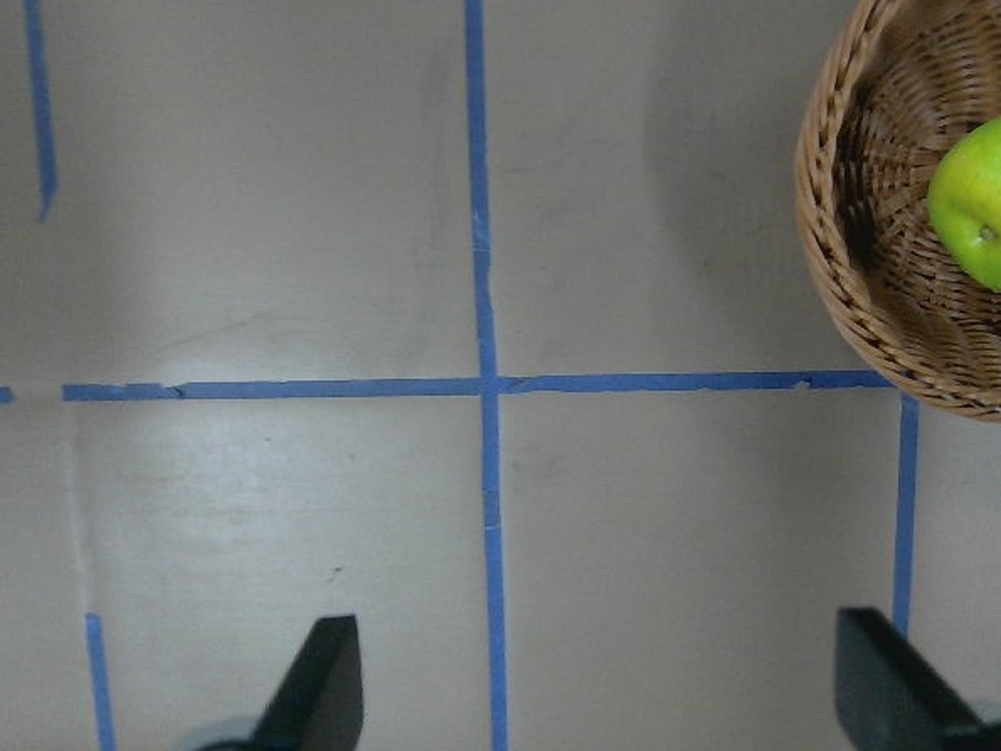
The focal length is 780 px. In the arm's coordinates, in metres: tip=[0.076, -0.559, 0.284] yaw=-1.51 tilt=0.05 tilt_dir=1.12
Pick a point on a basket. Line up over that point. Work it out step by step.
Basket: pixel (956, 39)
Going straight down, the gripper lands at: (580, 414)
Error right in the image ~ 0.195 m
Error up in the image ~ 0.195 m
Image right, in the arm's axes = (cos(yaw), sin(yaw)) = (cos(-1.51), sin(-1.51)) = (0.061, -0.998)
Image up, in the arm's axes = (-sin(yaw), cos(yaw)) = (0.998, 0.061)
Move = error right * image right + error up * image up = 0.195 * (0.061, -0.998) + 0.195 * (0.998, 0.061) = (0.207, -0.183) m
New position = tip + move = (0.076, -0.559) + (0.207, -0.183) = (0.283, -0.742) m
Length of the move = sqrt(0.207**2 + (-0.183)**2) = 0.276 m
Lined up already (within 0.02 m)? 0.276 >= 0.02, so no
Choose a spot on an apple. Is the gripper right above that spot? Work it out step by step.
Apple: pixel (1000, 186)
Going straight down, the gripper lands at: (580, 414)
Error right in the image ~ 0.186 m
Error up in the image ~ 0.113 m
Image right, in the arm's axes = (cos(yaw), sin(yaw)) = (cos(-1.51), sin(-1.51)) = (0.061, -0.998)
Image up, in the arm's axes = (-sin(yaw), cos(yaw)) = (0.998, 0.061)
Move = error right * image right + error up * image up = 0.186 * (0.061, -0.998) + 0.113 * (0.998, 0.061) = (0.124, -0.179) m
New position = tip + move = (0.076, -0.559) + (0.124, -0.179) = (0.200, -0.738) m
Length of the move = sqrt(0.124**2 + (-0.179)**2) = 0.218 m
Lined up (within 0.02 m)? 0.218 >= 0.02, so no
